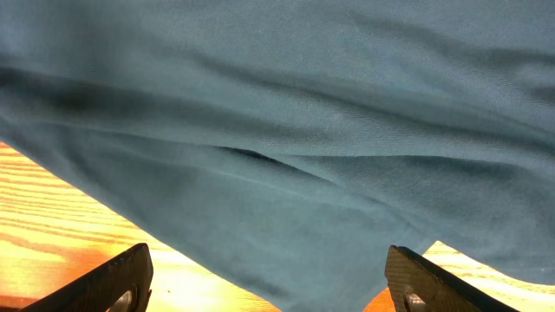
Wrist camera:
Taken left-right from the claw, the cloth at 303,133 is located one inch right.
